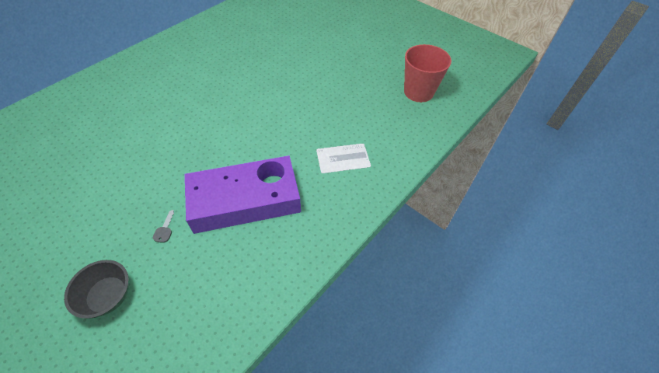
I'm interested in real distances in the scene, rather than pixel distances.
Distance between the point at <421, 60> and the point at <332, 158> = 278 millimetres
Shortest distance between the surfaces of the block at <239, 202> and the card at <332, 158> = 48 millimetres
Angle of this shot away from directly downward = 36°
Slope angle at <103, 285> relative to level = 0°
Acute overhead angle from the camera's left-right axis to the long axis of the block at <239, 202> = 14°
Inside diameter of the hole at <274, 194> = 10 millimetres
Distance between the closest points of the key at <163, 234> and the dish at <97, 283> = 57 millimetres
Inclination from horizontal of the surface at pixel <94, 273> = 65°
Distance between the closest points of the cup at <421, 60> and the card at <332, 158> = 153 millimetres
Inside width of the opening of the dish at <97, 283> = 69 millimetres
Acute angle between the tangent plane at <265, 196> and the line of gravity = 90°
